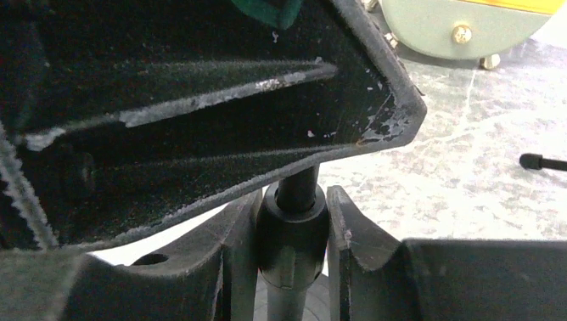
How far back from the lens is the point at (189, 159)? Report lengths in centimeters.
7.3 centimeters from the camera.
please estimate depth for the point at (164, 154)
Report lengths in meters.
I'd say 0.070 meters.
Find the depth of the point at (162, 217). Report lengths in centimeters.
Depth: 6.7 centimeters.
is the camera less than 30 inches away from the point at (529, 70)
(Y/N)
Y
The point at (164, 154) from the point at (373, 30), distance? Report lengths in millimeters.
Straight line: 44 millimeters.
